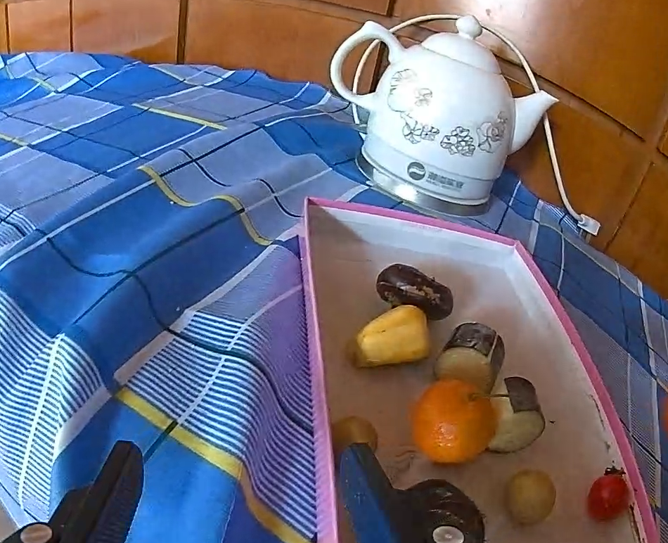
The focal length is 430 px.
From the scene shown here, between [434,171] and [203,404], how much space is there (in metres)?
0.311

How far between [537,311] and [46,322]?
333 mm

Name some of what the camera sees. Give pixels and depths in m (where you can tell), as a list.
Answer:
- blue checked cloth (102, 212): 0.274 m
- white electric kettle (443, 126): 0.376 m
- kiwi (530, 496): 0.166 m
- small tomato (607, 496)

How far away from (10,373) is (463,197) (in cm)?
40.7

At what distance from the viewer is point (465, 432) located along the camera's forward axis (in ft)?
0.583

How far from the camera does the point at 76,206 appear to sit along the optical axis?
27.0 centimetres

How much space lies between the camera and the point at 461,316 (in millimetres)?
291

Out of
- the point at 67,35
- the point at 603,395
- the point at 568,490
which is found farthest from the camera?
the point at 67,35

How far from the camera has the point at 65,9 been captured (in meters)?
0.760

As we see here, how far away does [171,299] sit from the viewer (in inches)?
8.98

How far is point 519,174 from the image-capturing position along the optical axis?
1.836 feet

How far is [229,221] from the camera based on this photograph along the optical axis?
29.0 centimetres

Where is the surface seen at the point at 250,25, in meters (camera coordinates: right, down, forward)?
(-0.114, -0.417, 0.634)

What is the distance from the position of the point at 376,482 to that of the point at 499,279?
0.282m

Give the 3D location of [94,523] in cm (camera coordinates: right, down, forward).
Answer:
(-4.6, 5.0, 6.5)

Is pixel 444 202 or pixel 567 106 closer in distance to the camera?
pixel 444 202

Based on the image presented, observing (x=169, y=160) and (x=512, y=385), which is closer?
(x=512, y=385)

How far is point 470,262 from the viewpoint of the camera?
34.9 centimetres
